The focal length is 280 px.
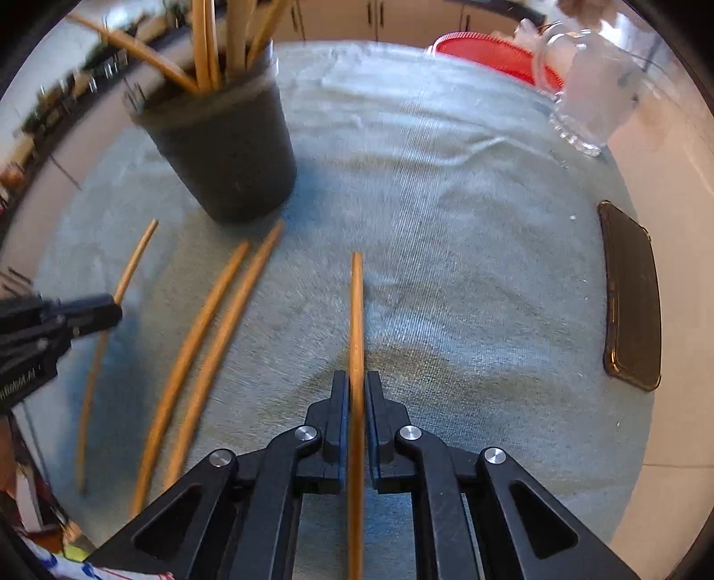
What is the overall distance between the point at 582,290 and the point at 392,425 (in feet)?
0.52

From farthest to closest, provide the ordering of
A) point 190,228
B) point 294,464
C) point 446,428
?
1. point 190,228
2. point 446,428
3. point 294,464

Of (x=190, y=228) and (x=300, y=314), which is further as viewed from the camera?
(x=190, y=228)

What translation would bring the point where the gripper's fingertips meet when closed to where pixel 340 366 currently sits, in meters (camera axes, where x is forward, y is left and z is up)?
(0.004, 0.007, 0.008)

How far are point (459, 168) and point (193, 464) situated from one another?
0.26 metres

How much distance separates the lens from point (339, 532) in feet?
0.34

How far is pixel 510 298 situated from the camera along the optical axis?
5.45 inches

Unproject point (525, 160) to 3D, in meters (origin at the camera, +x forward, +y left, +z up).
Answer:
(0.173, -0.148, 0.126)

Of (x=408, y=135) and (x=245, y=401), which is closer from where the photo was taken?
(x=245, y=401)

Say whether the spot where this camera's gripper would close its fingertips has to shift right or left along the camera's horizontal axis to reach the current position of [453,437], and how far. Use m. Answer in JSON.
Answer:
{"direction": "right", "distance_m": 0.049}

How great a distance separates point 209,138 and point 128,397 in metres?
0.17

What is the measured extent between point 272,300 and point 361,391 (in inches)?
2.73

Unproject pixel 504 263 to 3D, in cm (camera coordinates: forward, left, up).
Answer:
(14.5, -9.1, 2.7)

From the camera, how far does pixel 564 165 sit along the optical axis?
17.2 centimetres

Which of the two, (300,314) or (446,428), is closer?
(446,428)

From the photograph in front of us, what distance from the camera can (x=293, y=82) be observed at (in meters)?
0.23

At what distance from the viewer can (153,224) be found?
15.8 cm

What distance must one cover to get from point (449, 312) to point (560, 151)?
22.8cm

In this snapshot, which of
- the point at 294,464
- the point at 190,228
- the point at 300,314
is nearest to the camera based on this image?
the point at 294,464

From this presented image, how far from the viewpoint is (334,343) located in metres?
0.14

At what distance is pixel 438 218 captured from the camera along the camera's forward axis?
0.16 metres

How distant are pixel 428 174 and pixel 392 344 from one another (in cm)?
12.0

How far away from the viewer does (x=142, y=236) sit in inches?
6.64

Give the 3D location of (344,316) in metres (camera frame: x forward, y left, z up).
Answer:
(0.140, 0.004, -0.004)

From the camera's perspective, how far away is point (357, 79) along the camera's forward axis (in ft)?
0.72

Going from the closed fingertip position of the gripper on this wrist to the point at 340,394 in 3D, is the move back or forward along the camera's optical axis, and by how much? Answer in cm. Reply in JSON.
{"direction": "back", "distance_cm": 2.9}

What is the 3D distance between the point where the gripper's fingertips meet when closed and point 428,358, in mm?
39
